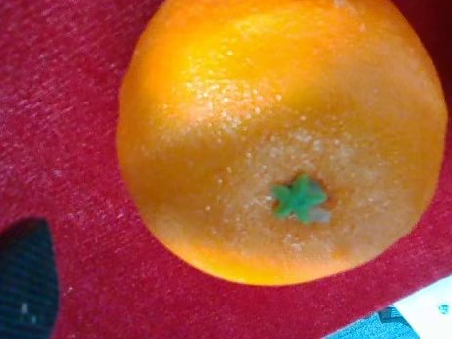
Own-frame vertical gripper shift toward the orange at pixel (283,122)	up
